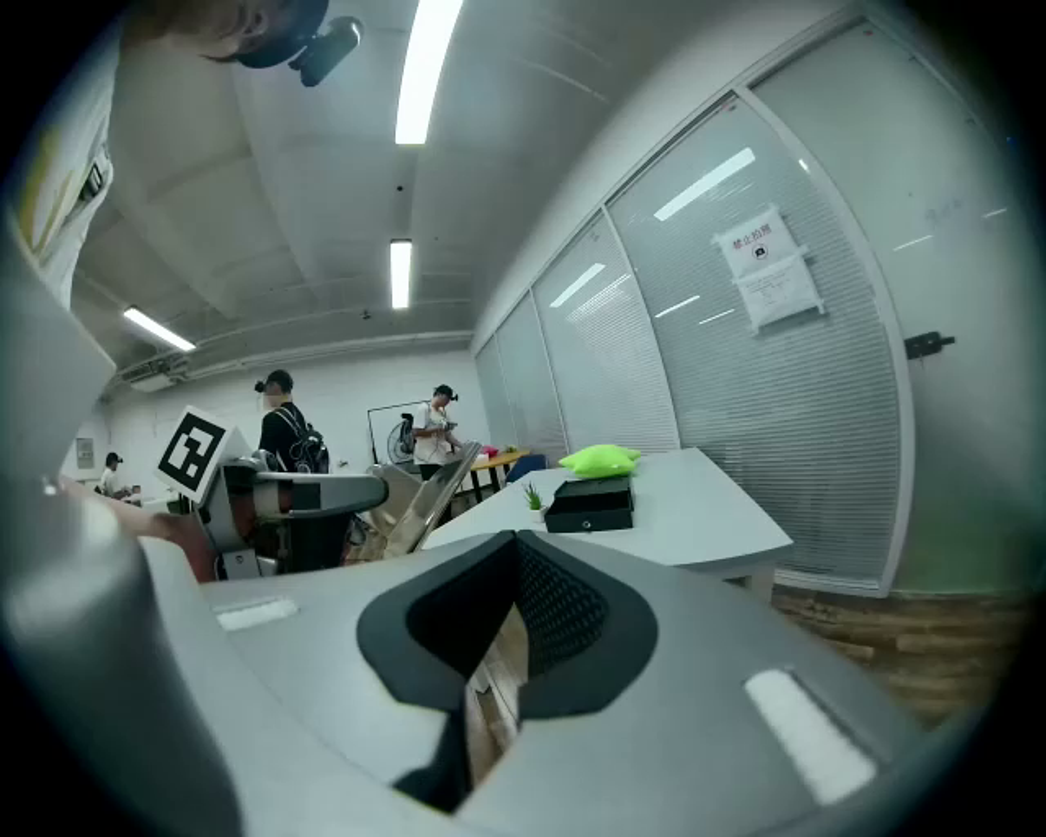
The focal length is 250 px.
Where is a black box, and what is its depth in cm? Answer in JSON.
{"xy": [585, 504], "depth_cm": 72.0}
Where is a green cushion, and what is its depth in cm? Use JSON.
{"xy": [600, 460], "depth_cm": 102.7}
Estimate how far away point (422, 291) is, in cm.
331.8
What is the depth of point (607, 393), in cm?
166.6
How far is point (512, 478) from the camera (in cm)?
186.7
